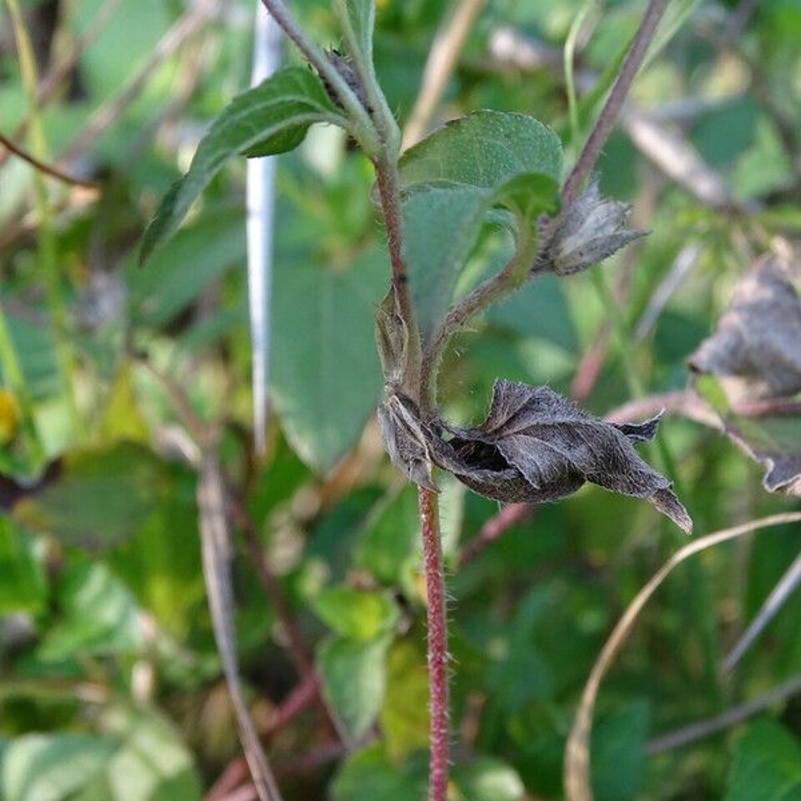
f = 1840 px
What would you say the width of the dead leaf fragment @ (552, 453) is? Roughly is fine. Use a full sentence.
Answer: The breadth of the dead leaf fragment @ (552, 453) is about 1 cm.
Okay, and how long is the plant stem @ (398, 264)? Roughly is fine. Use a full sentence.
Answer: The overall length of the plant stem @ (398, 264) works out to 2 cm.
